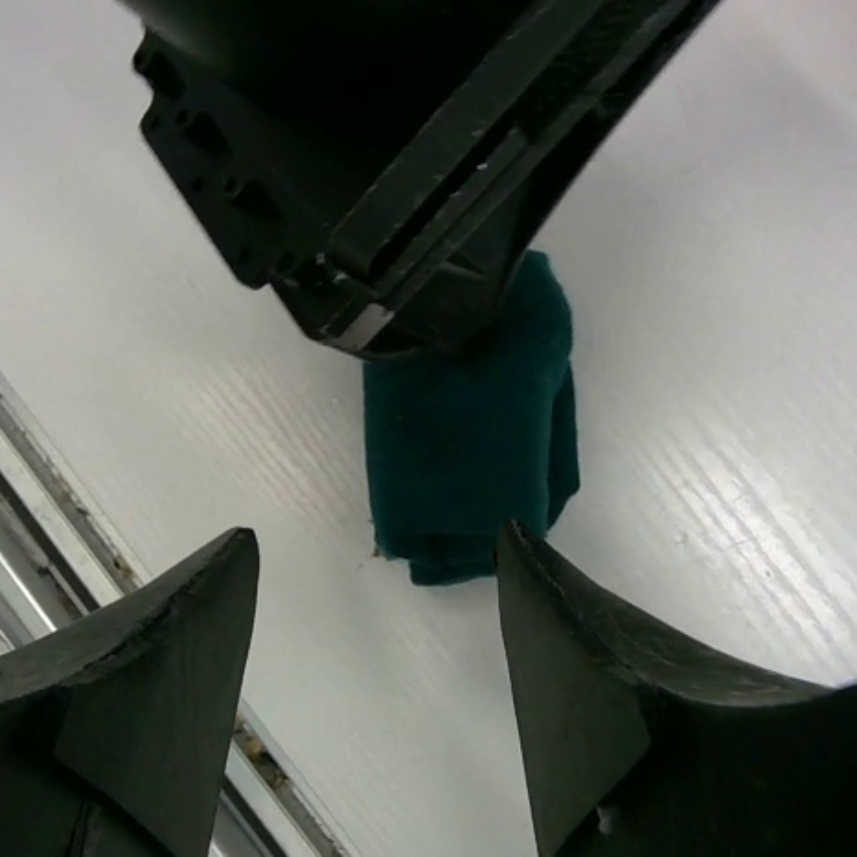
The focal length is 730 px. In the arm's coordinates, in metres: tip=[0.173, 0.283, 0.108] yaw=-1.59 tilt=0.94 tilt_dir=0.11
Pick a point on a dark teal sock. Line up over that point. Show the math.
Dark teal sock: pixel (468, 433)
Spot straight below the gripper: (406, 529)
Gap right in the picture ~ 0.016 m
Gap up in the picture ~ 0.024 m
Picture right, in the arm's axes = (cos(yaw), sin(yaw)) = (cos(-1.59), sin(-1.59)) = (-0.019, -1.000)
Picture up, in the arm's axes = (-sin(yaw), cos(yaw)) = (1.000, -0.019)
Move = gap right * picture right + gap up * picture up = 0.016 * (-0.019, -1.000) + 0.024 * (1.000, -0.019) = (0.024, -0.016) m
Target = tip + move = (0.173, 0.283) + (0.024, -0.016) = (0.197, 0.267) m
Length of the move = sqrt(0.024**2 + (-0.016)**2) = 0.029 m
Lined up before moving (within 0.02 m)? 0.029 >= 0.02, so no
